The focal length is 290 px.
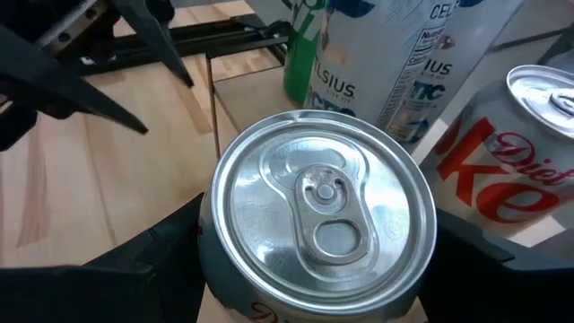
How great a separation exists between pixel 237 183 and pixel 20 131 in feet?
0.64

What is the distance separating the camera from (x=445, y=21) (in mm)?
122

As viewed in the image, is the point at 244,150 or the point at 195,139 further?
the point at 195,139

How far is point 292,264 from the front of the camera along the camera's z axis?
61 mm

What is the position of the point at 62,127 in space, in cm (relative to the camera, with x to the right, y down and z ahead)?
(-32.3, -4.5, 41.7)

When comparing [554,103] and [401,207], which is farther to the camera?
[554,103]

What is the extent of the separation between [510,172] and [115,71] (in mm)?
569

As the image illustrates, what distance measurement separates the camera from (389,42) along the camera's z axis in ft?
0.40

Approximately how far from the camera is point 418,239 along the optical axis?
67 mm

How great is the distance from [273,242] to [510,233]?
15.7 centimetres

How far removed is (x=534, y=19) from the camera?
9.202 ft

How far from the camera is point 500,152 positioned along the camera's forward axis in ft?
0.42

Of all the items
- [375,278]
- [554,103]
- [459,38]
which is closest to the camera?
[375,278]

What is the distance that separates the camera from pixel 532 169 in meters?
0.12

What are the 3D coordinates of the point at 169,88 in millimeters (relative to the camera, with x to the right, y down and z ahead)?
(-196, -120, 493)

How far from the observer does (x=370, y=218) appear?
0.223 feet

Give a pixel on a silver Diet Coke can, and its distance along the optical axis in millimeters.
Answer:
(316,211), 65 millimeters

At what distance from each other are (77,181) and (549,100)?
1.490ft
